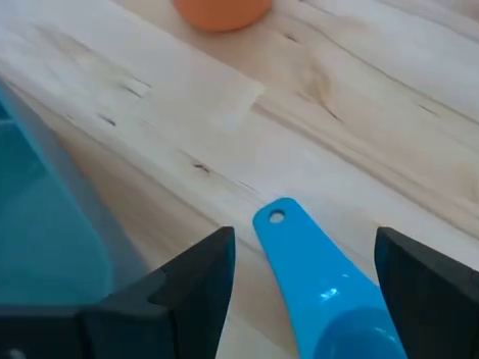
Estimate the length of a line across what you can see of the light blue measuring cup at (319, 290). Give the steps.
Real span: about 4.3 cm
Edge pixels: (285, 302), (365, 275)
Span in pixels = sqrt((365 - 285)^2 + (302 - 275)^2) = 84 px
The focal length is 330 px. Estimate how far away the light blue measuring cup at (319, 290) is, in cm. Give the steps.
Depth = focal length * real span / span in pixels = 330 * 4.3 / 84 = 16.9 cm
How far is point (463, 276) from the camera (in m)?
0.070
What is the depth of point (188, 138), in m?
0.221
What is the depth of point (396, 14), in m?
0.250
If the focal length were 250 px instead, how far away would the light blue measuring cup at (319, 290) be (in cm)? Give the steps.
Depth = focal length * real span / span in pixels = 250 * 4.3 / 84 = 12.8 cm
